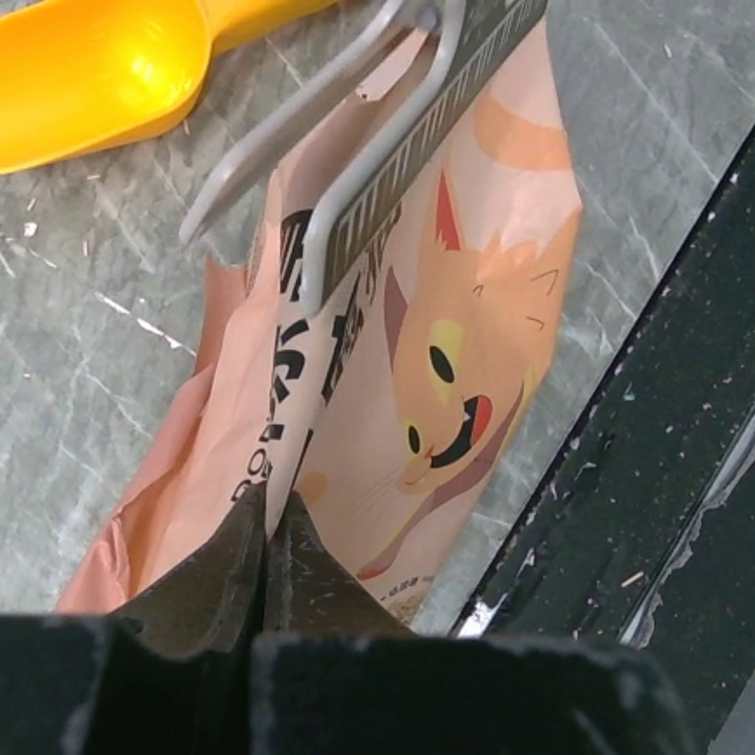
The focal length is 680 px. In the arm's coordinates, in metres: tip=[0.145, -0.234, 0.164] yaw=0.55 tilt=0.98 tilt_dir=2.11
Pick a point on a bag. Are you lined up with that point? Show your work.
Bag: at (385, 404)
Spot straight below the gripper: (288, 498)
Offset right in the picture ≈ 0.027 m
Offset up in the picture ≈ 0.025 m
Picture right, in the arm's axes = (cos(yaw), sin(yaw)) = (cos(0.55), sin(0.55)) = (0.853, 0.523)
Picture up, in the arm's axes = (-sin(yaw), cos(yaw)) = (-0.523, 0.853)
Move = offset right × picture right + offset up × picture up = 0.027 × (0.853, 0.523) + 0.025 × (-0.523, 0.853) = (0.010, 0.035) m
Target = tip + move = (0.145, -0.234) + (0.010, 0.035) = (0.155, -0.199) m
Distance to move = √(0.010² + 0.035²) = 0.036 m
Lined up (within 0.02 m)? 0.036 ≥ 0.02, so no
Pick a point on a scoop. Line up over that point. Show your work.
Scoop: at (60, 79)
Spot straight below the gripper: (288, 498)
Offset right in the picture ≈ -0.094 m
Offset up in the picture ≈ 0.170 m
Picture right, in the arm's axes = (cos(yaw), sin(yaw)) = (cos(0.55), sin(0.55)) = (0.853, 0.523)
Picture up, in the arm's axes = (-sin(yaw), cos(yaw)) = (-0.523, 0.853)
Move = offset right × picture right + offset up × picture up = -0.094 × (0.853, 0.523) + 0.170 × (-0.523, 0.853) = (-0.169, 0.096) m
Target = tip + move = (0.145, -0.234) + (-0.169, 0.096) = (-0.024, -0.138) m
Distance to move = √((-0.169)² + 0.096²) = 0.194 m
Lined up before the move (within 0.02 m)? 0.194 ≥ 0.02, so no
